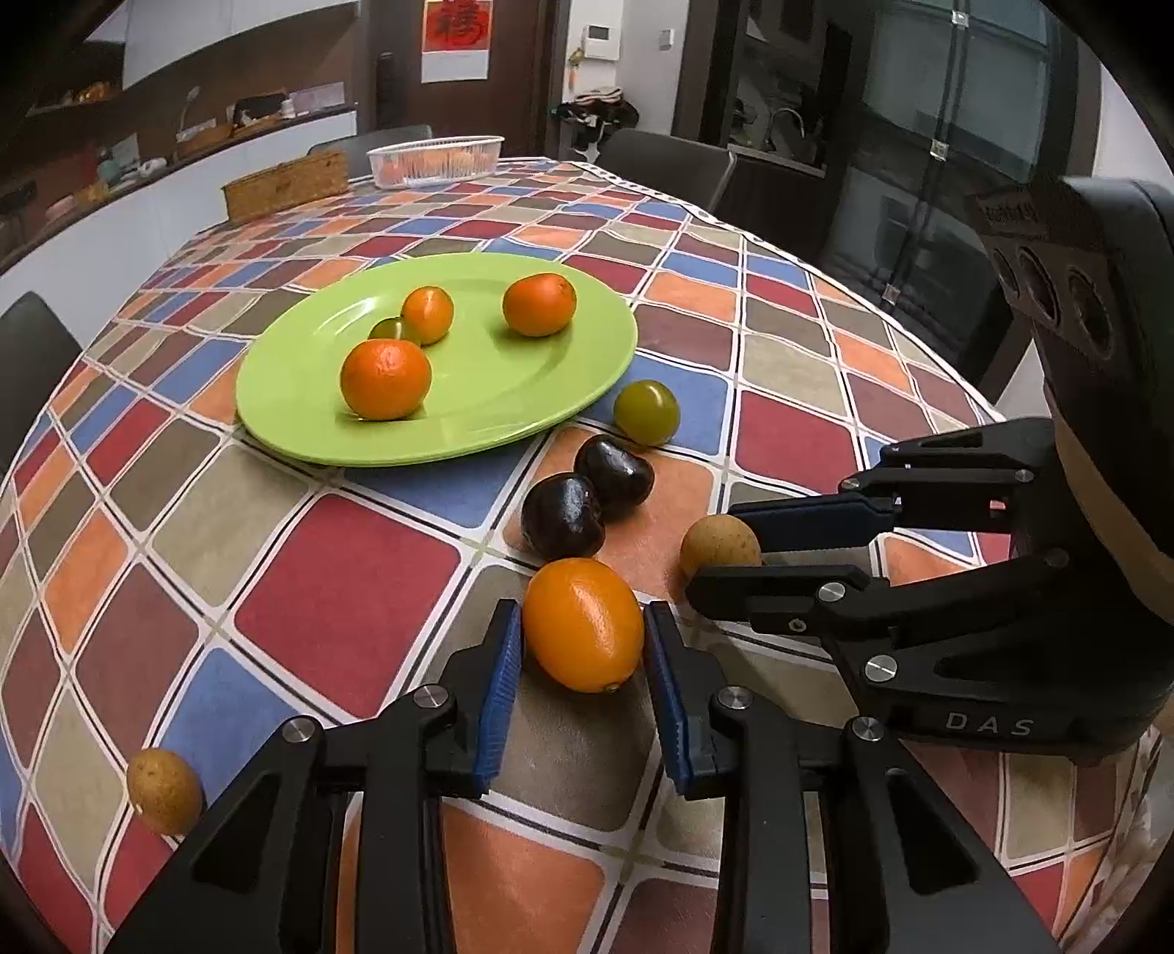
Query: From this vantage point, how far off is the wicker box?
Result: In this image, the depth of the wicker box is roughly 54.7 centimeters.
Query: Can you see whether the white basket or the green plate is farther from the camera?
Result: Seen from the camera, of the white basket and the green plate the further one is the white basket.
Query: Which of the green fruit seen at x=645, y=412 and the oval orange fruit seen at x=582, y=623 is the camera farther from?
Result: Of the green fruit seen at x=645, y=412 and the oval orange fruit seen at x=582, y=623, the more distant from the viewpoint is the green fruit.
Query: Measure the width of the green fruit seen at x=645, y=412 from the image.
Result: Measured across, the green fruit seen at x=645, y=412 comes to 2.8 centimeters.
